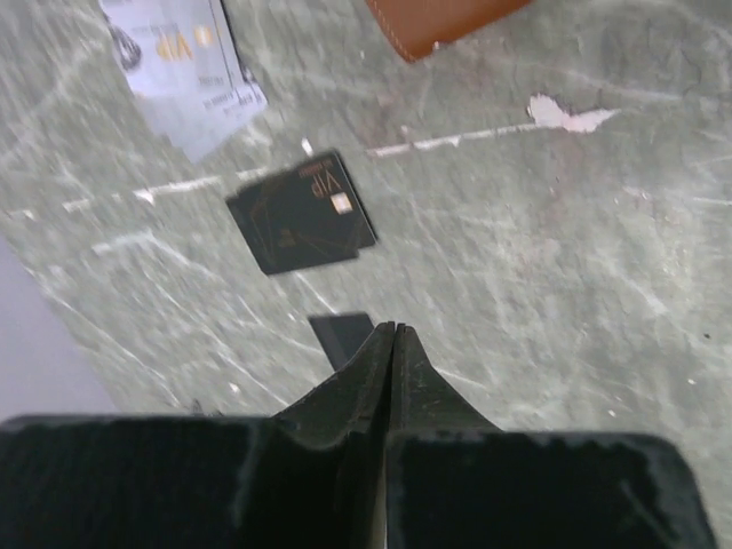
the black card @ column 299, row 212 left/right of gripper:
Left.
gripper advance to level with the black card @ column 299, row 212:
12.5 cm.
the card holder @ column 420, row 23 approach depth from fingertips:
10.7 cm.
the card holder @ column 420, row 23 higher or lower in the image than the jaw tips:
Higher.
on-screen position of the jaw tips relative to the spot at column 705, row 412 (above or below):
Above.
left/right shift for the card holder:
Right by 0.6 cm.
